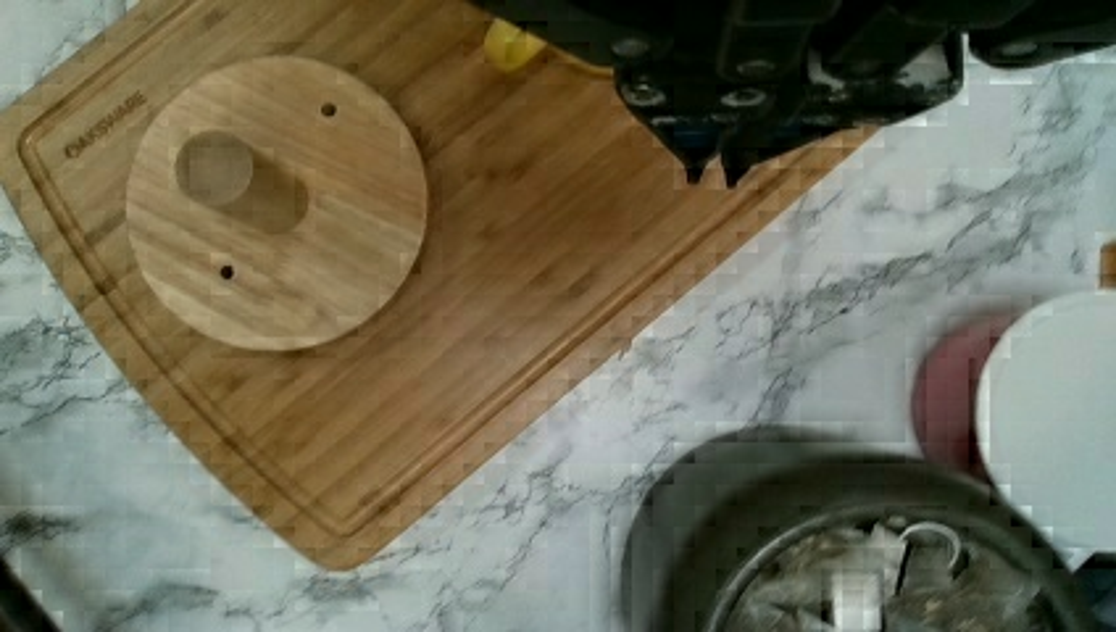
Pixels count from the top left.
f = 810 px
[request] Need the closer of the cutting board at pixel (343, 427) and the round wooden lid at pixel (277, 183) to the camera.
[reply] round wooden lid
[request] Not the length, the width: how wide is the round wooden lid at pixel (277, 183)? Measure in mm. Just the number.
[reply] 141
